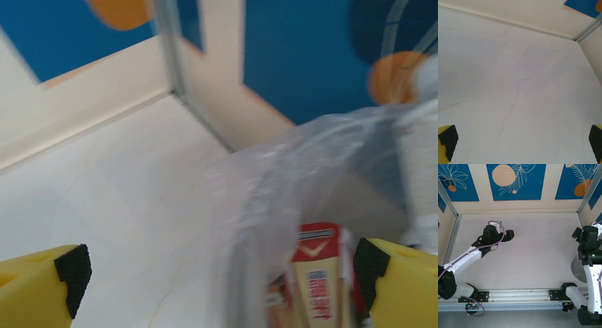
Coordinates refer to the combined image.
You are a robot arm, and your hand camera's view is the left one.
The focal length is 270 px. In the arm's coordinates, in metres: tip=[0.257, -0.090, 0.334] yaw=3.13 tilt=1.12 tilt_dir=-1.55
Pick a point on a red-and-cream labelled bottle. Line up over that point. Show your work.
Red-and-cream labelled bottle: at (317, 273)
Spot straight below the gripper: (227, 293)
Gap right in the picture ≈ 0.071 m
Gap up in the picture ≈ 0.031 m
Picture right, in the arm's axes = (cos(yaw), sin(yaw)) = (cos(3.13), sin(3.13)) = (-1.000, 0.012)
Picture up, in the arm's axes = (-sin(yaw), cos(yaw)) = (-0.012, -1.000)
Move = gap right × picture right + gap up × picture up = 0.071 × (-1.000, 0.012) + 0.031 × (-0.012, -1.000) = (-0.071, -0.030) m
New position = tip + move = (0.257, -0.090) + (-0.071, -0.030) = (0.186, -0.120) m
Length of the move = √((-0.071)² + (-0.030)²) = 0.077 m
Lined up before moving (within 0.02 m)? 0.077 ≥ 0.02, so no
